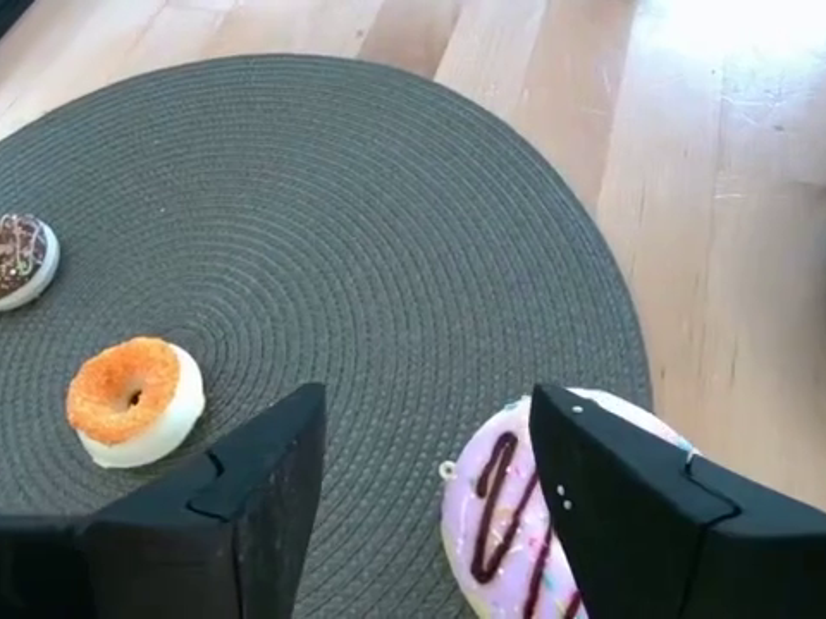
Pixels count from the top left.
How far must the end effector move forward until its tips are level with the orange sprinkled donut near 133,392? 9.1 centimetres
how far to the mini brown donut near 4,258 from the fingertips 23.7 centimetres
Need to know: does aligning with the orange sprinkled donut near 133,392 require a leftward move of the jaws? Yes or no? Yes
